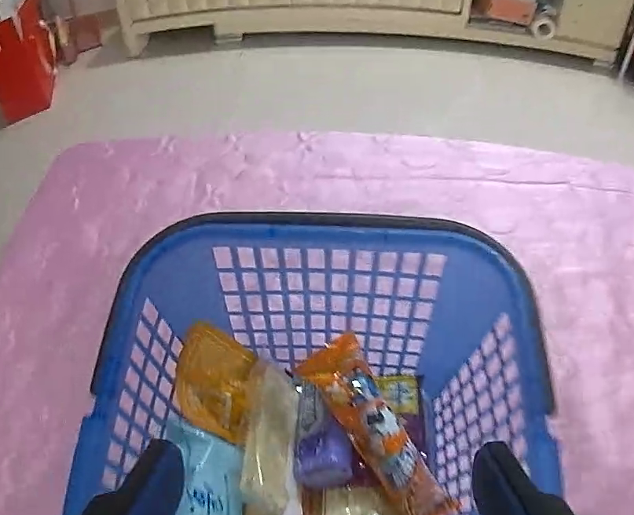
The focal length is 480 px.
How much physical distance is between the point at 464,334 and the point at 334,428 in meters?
0.081

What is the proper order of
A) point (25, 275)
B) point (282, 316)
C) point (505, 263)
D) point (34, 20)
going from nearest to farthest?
point (505, 263)
point (282, 316)
point (25, 275)
point (34, 20)

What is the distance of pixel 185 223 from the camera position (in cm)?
21.7

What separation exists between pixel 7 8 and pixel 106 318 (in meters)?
1.426

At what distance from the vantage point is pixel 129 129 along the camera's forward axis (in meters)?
1.214

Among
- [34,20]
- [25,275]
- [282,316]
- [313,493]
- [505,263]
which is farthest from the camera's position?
[34,20]

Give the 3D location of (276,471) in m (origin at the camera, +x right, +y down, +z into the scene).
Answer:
(-0.020, 0.103, 0.216)

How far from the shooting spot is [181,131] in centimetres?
119.1

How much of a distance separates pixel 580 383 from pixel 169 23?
1576mm

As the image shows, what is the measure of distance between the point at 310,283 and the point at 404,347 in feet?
0.235

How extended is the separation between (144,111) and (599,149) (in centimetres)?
127.3

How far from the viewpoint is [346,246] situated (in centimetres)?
21.7

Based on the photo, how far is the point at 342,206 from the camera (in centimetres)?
39.6

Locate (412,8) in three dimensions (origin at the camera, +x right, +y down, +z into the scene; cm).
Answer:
(29.4, -80.2, 136.6)

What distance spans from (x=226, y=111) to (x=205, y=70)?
0.853 feet

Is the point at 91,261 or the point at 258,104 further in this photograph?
the point at 258,104

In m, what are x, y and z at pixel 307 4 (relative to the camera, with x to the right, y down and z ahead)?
(-0.032, -0.804, 1.371)

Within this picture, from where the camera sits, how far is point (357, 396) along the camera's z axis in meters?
0.217

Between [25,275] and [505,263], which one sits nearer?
[505,263]

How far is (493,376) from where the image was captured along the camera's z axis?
0.653 ft

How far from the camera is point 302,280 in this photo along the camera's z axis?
0.235 m

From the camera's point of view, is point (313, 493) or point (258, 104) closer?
point (313, 493)

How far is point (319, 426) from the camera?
233mm
